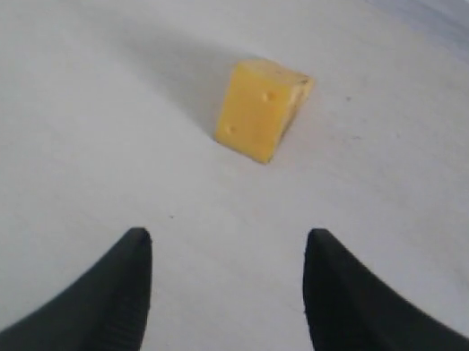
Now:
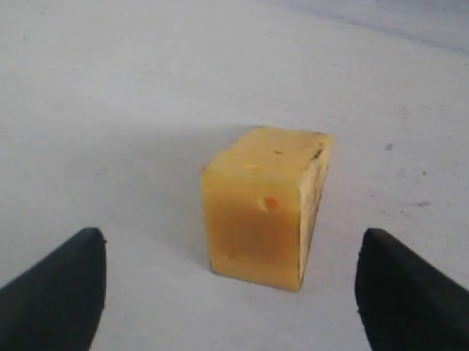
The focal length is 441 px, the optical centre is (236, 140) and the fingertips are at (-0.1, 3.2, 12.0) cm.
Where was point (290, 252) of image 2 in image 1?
[271, 133]
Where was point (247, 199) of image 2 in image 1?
[256, 90]
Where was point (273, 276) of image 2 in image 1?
[253, 148]
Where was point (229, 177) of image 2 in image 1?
[250, 72]
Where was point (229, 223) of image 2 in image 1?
[238, 105]
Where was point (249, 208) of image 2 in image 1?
[256, 97]
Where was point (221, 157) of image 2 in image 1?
[246, 60]
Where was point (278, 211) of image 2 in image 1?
[273, 103]
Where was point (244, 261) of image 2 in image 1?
[238, 135]
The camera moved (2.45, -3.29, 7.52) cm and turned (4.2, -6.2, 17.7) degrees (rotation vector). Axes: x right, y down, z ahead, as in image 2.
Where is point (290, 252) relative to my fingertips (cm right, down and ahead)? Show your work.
Same point in image 1: (271, 133)
Lens distortion: small
Without the rotation = (271, 133) rotated by (-4.2, 6.2, -17.7) degrees = (320, 147)
Disparity in y = 147 - 252 = -105 px
Pixels from centre = 147 - 140 = 7 px
Depth = (focal length * move down - pixels from centre * move ahead) / disparity = (441 * (-3.29) - 7 * 7.52) / (-105) = (-1450.89 - 52.64) / (-105) = -1503.53 / (-105) = 14.3 cm
Right of the camera = (x - centre x) * depth / focal length = (290 - 236) * 14.3 / 441 = 1.8 cm
Down from the camera = (y - centre y) * depth / focal length = (252 - 140) * 14.3 / 441 = 3.6 cm
Offset = (right, down, depth) - fingertips = (1.8, 3.6, 14.3) - (-0.1, 3.2, 12.0) = (1.9, 0.4, 2.3) cm
Would the fingertips close on that exact spot? no
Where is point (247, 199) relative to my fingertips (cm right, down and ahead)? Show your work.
Same point in image 1: (256, 90)
Lens distortion: small
Without the rotation = (256, 90) rotated by (-4.2, 6.2, -17.7) degrees = (292, 111)
Disparity in y = 111 - 199 = -88 px
Pixels from centre = 111 - 140 = -29 px
Depth = (focal length * move down - pixels from centre * move ahead) / disparity = (441 * (-3.29) - (-29) * 7.52) / (-88) = (-1450.89 - (-218.08)) / (-88) = -1232.81 / (-88) = 14.0 cm
Right of the camera = (x - centre x) * depth / focal length = (247 - 236) * 14.0 / 441 = 0.3 cm
Down from the camera = (y - centre y) * depth / focal length = (199 - 140) * 14.0 / 441 = 1.9 cm
Offset = (right, down, depth) - fingertips = (0.3, 1.9, 14.0) - (-0.1, 3.2, 12.0) = (0.4, -1.3, 2.0) cm
Would the fingertips close on that exact spot? no
